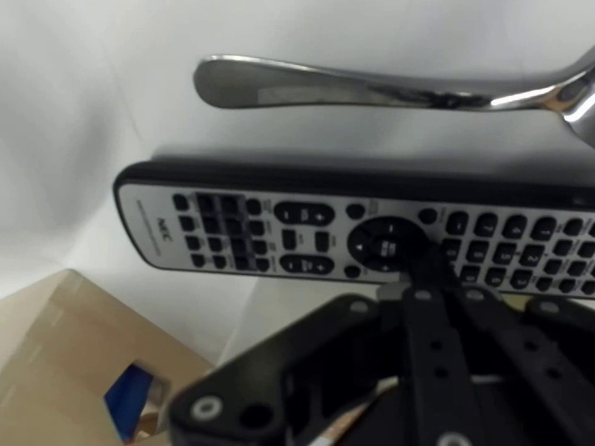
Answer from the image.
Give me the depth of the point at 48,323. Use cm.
Roughly 21.2 centimetres.
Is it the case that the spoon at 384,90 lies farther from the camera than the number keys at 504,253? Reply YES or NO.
NO
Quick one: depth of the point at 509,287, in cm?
Somewhere near 16.9 centimetres.
